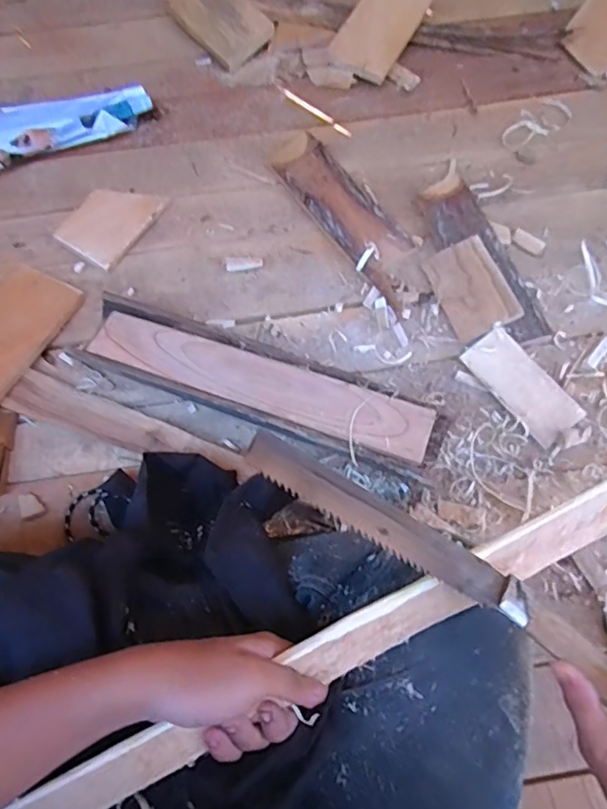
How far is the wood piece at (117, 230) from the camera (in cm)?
72.5
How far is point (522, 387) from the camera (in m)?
0.614
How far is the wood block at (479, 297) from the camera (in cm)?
65.9
